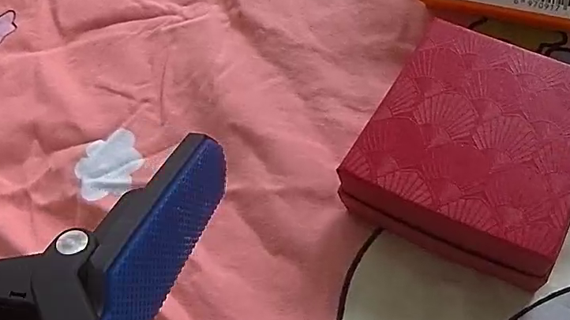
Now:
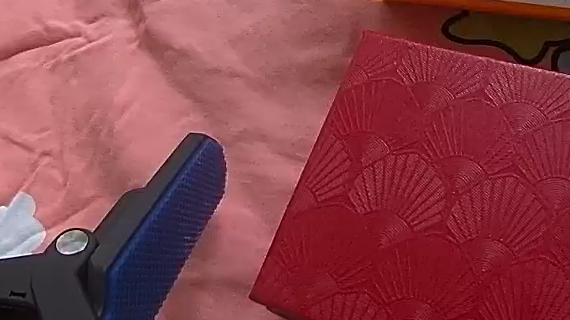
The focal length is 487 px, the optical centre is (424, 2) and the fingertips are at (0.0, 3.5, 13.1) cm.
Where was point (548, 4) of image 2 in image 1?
[543, 13]
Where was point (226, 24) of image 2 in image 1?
[307, 14]
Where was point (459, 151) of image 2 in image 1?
[487, 96]
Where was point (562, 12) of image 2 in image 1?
[553, 19]
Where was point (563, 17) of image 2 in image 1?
[554, 24]
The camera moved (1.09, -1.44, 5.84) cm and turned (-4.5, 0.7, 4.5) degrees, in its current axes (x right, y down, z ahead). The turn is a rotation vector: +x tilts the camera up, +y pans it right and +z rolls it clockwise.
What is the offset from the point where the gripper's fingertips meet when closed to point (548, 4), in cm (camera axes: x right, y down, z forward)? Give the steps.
In image 1: (543, 13)
Lens distortion: small
Without the rotation = (543, 13) rotated by (4.5, -0.7, -4.5) degrees = (536, -34)
Shift in y = -34 - 4 = -38 px
Pixels from centre = -34 - 2 = -36 px
Depth = (focal length * move down - pixels from centre * move ahead) / shift = (487 * (-1.44) - (-36) * 5.84) / (-38) = (-701.28 - (-210.24)) / (-38) = -491.04 / (-38) = 12.9 cm
Right of the camera = (x - centre x) * depth / focal length = (548 - 424) * 12.9 / 487 = 3.3 cm
Down from the camera = (y - centre y) * depth / focal length = (4 - 2) * 12.9 / 487 = 0.1 cm
Offset = (right, down, depth) - fingertips = (3.3, 0.1, 12.9) - (0.0, 3.5, 13.1) = (3.3, -3.4, -0.2) cm
If I closed now, would that point be between the fingertips? no
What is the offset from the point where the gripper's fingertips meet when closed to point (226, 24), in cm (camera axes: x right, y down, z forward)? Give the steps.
In image 1: (307, 14)
Lens distortion: too large to triangulate
Depth by eye: about 15.2 cm
Right of the camera: about -6.6 cm
Down from the camera: about 0.8 cm
Offset = (right, down, depth) - fingertips = (-6.6, 0.8, 15.2) - (0.0, 3.5, 13.1) = (-6.6, -2.7, 2.1) cm
If I closed now, would that point be between the fingertips? no
